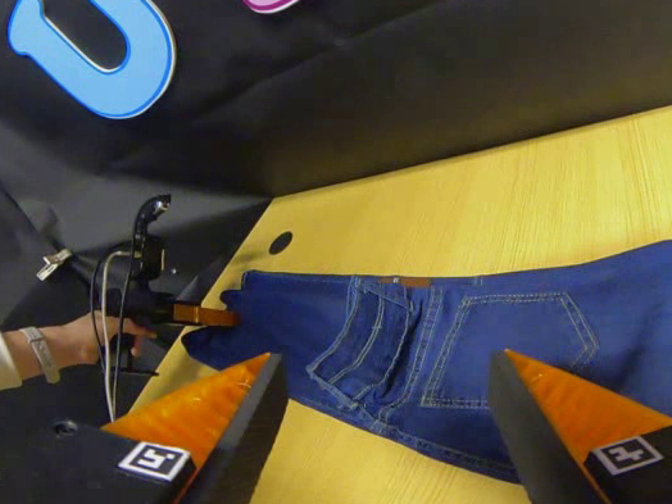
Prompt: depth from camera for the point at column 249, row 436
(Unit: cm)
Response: About 11.0 centimeters.

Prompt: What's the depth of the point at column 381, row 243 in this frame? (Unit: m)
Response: About 0.547 meters.

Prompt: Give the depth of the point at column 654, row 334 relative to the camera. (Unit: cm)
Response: About 24.7 centimeters.

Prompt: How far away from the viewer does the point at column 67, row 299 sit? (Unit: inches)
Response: About 33.2 inches.

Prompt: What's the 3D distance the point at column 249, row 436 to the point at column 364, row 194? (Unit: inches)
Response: About 21.6 inches.

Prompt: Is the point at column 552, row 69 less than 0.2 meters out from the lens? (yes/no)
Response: No.

